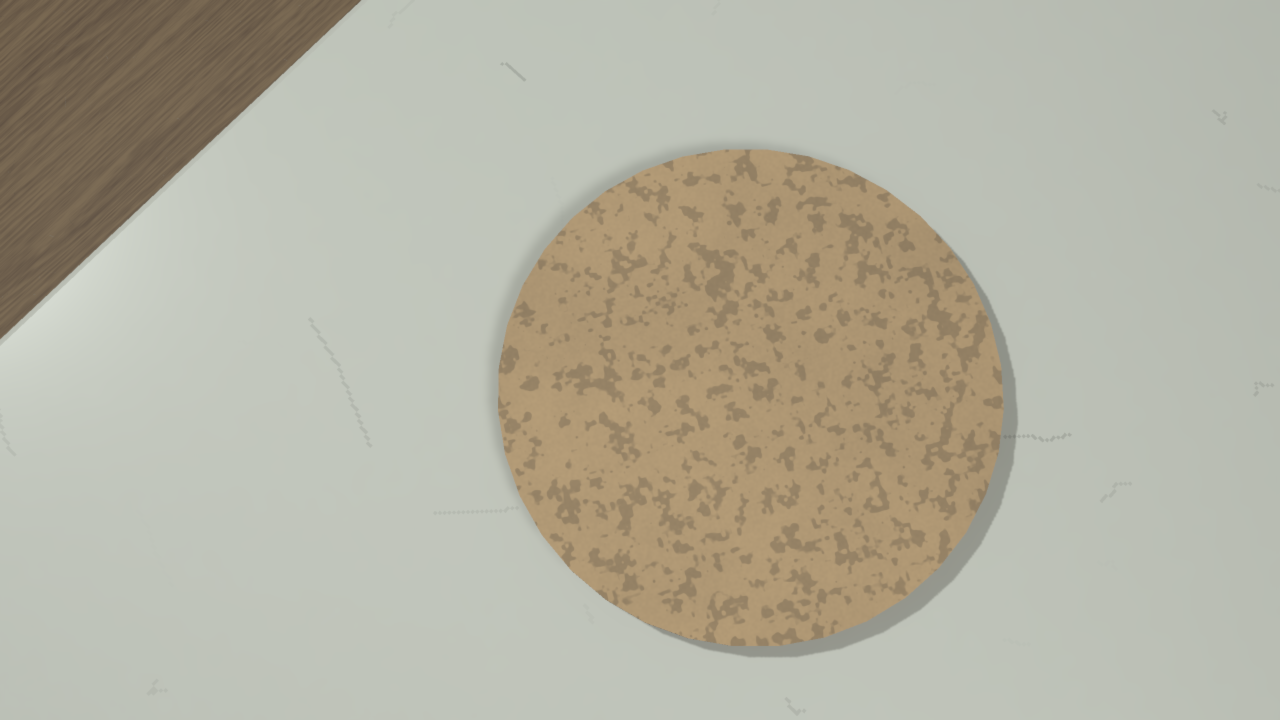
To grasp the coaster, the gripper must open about 94 millimeters.
